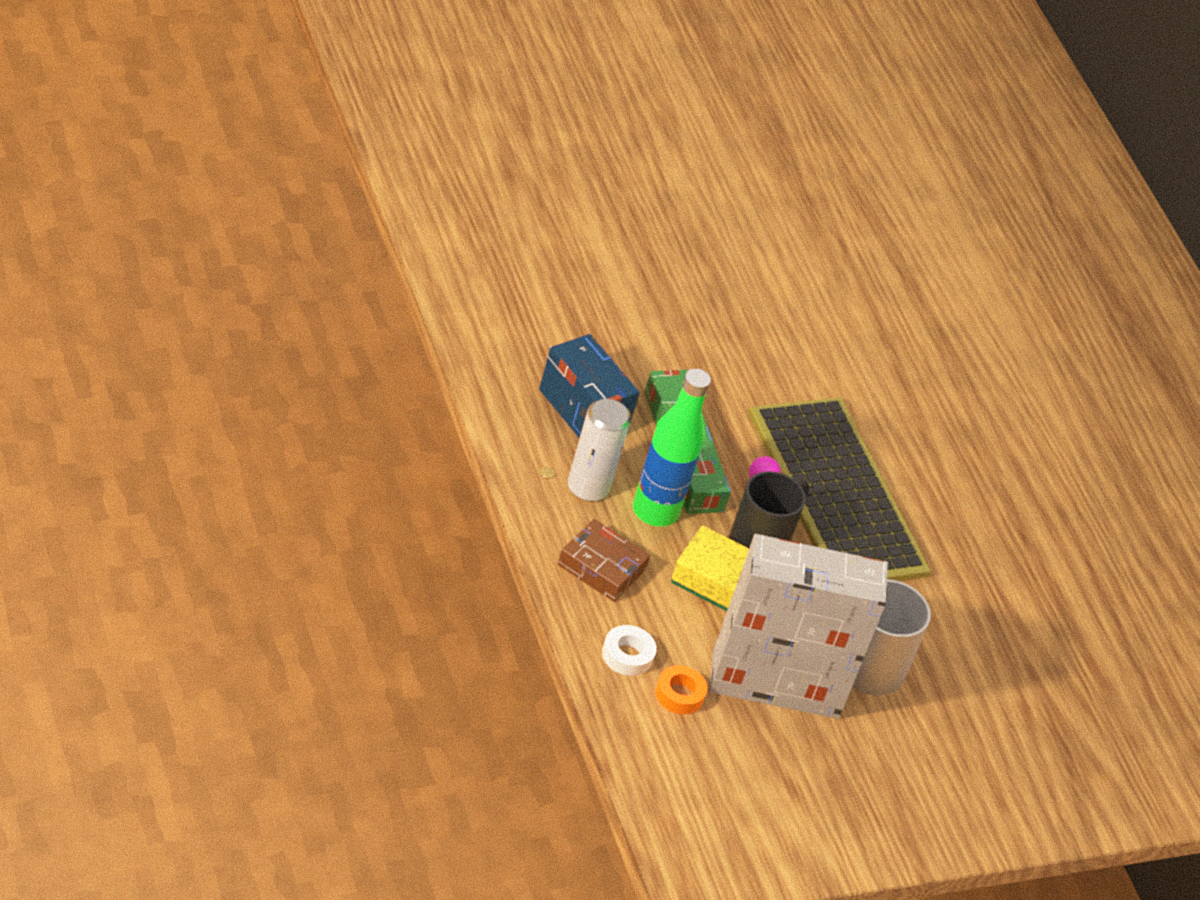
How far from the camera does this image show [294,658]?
4.83 meters

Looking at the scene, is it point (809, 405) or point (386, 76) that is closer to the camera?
point (809, 405)

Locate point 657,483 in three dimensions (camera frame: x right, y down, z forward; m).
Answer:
(0.070, 0.041, 3.926)

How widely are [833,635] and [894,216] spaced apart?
936 mm

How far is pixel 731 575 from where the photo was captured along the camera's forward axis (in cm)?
388.8

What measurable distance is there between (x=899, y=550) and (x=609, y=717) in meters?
0.48

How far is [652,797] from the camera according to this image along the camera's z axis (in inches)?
144.96

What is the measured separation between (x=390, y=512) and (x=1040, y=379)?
120.8cm

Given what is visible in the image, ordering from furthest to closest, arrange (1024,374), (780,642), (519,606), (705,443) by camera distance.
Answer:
(519,606) → (1024,374) → (705,443) → (780,642)

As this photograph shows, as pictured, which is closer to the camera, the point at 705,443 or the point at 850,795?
the point at 850,795

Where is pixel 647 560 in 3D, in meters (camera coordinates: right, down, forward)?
(0.057, 0.133, 3.901)

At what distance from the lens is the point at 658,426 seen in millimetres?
3891

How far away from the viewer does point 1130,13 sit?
4.64 m

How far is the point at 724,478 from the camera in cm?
400.0

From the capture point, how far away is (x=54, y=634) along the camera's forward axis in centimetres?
477.0

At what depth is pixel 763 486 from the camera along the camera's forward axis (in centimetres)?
396.1

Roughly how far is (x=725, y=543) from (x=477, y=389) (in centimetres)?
39.0
